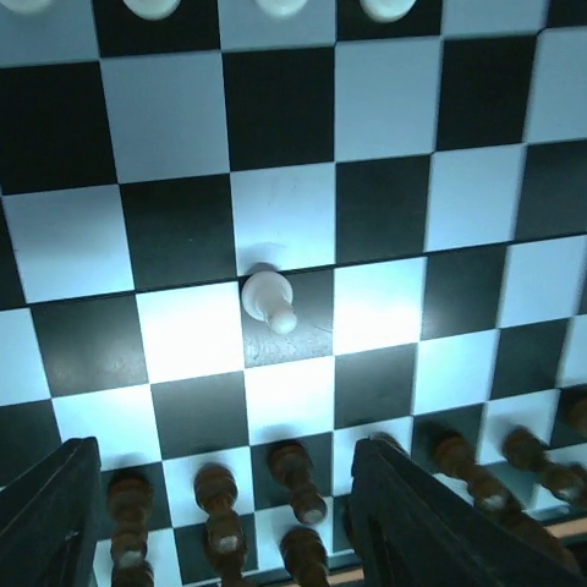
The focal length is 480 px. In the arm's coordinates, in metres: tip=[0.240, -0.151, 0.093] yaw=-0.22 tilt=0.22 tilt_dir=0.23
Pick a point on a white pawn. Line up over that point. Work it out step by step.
White pawn: at (268, 294)
Spot straight below the gripper: (189, 340)
Offset right in the picture: about 0.023 m
Offset up in the picture: about 0.016 m
Picture right, in the arm's axes = (cos(yaw), sin(yaw)) = (cos(-0.22), sin(-0.22)) = (0.976, -0.218)
Picture up, in the arm's axes = (-sin(yaw), cos(yaw)) = (0.218, 0.976)
Move = offset right * picture right + offset up * picture up = 0.023 * (0.976, -0.218) + 0.016 * (0.218, 0.976) = (0.026, 0.011) m
New position = tip + move = (0.240, -0.151) + (0.026, 0.011) = (0.266, -0.140) m
Length of the move = sqrt(0.026^2 + 0.011^2) = 0.028 m
Lined up before the move (within 0.02 m)? 0.028 >= 0.02, so no
